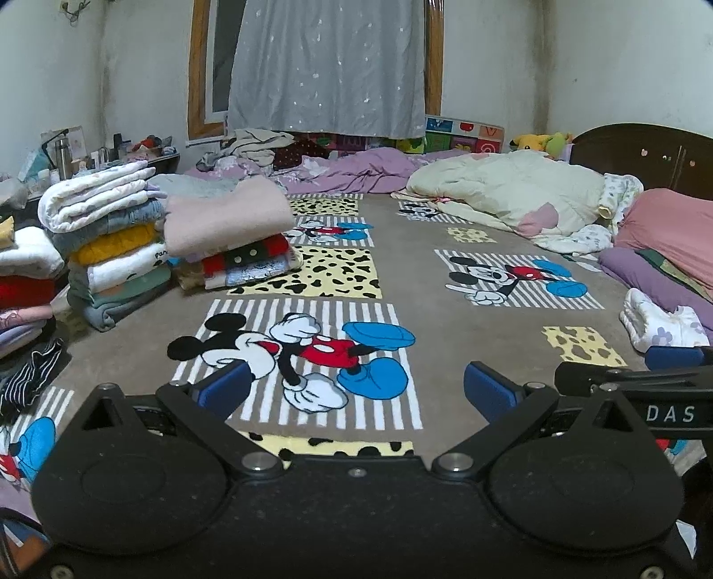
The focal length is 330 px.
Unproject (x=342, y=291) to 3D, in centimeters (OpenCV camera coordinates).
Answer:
(-3.1, 0.9, 63.7)

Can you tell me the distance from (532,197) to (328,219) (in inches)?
28.12

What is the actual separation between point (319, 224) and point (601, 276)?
2.860ft

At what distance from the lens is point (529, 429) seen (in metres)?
0.069

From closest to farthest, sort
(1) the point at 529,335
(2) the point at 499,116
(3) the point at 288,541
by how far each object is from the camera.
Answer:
(3) the point at 288,541, (1) the point at 529,335, (2) the point at 499,116

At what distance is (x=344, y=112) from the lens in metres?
1.671

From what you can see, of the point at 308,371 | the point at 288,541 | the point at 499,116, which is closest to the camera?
the point at 288,541

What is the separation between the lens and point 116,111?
1550 millimetres

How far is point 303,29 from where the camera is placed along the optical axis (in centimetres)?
141.7

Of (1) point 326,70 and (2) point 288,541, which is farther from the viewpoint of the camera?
(1) point 326,70

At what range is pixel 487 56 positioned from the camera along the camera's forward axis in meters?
1.568

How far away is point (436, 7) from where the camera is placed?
1404mm

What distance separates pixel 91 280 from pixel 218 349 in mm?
269

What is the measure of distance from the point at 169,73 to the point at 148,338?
1.951 meters

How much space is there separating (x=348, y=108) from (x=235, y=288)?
1.446 metres

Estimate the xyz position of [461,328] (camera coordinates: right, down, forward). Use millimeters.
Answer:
(176, 70, 543)

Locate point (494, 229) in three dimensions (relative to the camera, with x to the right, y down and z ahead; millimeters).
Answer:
(464, -196, 1053)

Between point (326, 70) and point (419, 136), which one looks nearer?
point (326, 70)

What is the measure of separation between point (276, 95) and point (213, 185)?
2.971 ft

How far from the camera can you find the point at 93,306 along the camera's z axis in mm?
454

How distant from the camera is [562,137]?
1411 mm

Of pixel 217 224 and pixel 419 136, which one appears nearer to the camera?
pixel 217 224

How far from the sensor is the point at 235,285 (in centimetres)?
64.2
